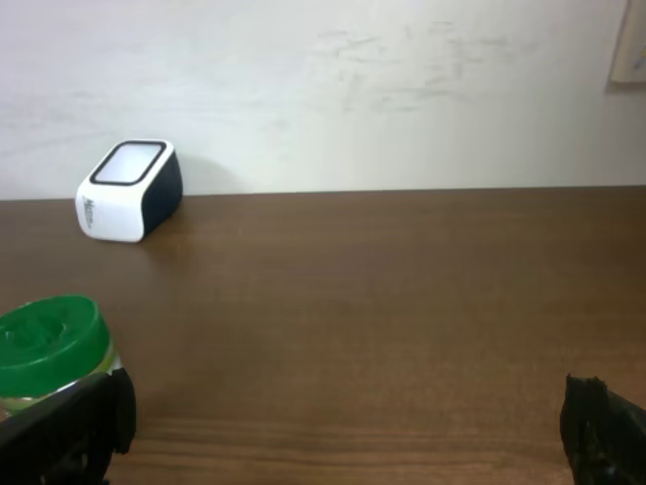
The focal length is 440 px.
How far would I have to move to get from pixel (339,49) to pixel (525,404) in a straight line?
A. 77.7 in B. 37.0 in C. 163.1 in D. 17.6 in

D

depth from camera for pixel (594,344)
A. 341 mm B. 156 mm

A

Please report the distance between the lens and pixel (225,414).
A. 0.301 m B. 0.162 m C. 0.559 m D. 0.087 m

A

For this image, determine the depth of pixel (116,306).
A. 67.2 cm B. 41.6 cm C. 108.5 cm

B

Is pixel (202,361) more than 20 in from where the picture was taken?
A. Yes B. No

B

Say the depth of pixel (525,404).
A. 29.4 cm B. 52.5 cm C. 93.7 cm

A

